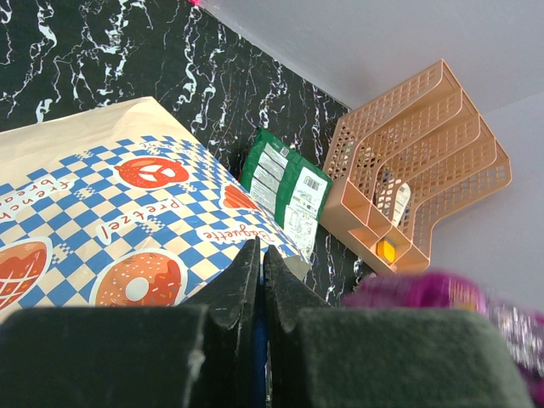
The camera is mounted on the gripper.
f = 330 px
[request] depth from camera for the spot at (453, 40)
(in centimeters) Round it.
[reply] Somewhere near 74 centimeters.
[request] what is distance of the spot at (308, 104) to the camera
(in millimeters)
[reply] I'd estimate 809 millimeters.
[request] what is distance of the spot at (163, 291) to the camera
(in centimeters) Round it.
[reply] Approximately 17 centimeters.
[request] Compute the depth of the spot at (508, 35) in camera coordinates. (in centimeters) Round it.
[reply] 72 centimeters, roughly.
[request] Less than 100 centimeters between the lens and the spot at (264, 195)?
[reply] yep
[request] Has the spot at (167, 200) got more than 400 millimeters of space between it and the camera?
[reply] nope
